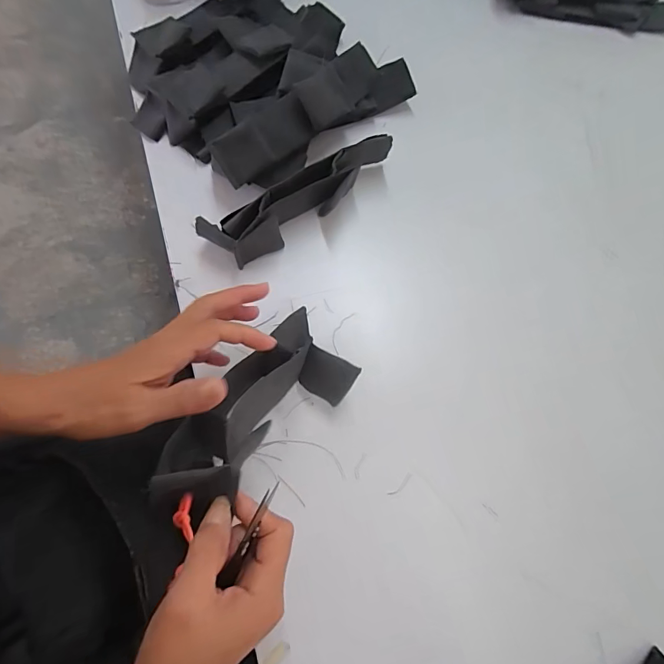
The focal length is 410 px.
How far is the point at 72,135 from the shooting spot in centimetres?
147.4

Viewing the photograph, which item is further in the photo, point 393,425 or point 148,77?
point 148,77

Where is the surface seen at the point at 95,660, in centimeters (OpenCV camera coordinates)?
(-15.9, 22.0, 27.6)

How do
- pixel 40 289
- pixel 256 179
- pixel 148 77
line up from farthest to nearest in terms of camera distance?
pixel 40 289
pixel 148 77
pixel 256 179

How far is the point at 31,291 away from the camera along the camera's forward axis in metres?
1.297

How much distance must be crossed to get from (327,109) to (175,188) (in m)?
0.173

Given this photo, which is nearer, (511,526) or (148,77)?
(511,526)

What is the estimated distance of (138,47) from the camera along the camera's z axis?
44.6 centimetres

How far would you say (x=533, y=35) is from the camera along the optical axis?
1.654 ft

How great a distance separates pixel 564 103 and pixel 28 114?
6.078 ft

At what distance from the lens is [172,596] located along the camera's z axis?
0.204 m

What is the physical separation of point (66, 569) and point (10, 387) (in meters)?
0.139

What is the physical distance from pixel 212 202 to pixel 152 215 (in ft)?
3.355

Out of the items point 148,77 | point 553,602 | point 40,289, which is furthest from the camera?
point 40,289

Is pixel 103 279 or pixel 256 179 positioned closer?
pixel 256 179

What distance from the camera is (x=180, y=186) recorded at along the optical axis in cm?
42.7

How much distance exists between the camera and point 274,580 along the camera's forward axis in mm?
222

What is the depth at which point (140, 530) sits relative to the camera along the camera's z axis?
308 mm

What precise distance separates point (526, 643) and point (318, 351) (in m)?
0.273

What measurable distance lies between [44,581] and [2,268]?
1397mm

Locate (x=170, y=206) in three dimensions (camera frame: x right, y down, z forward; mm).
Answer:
(-163, -127, 418)

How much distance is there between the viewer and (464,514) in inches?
13.39

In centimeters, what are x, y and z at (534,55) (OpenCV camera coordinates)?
(23.9, -32.7, 48.8)
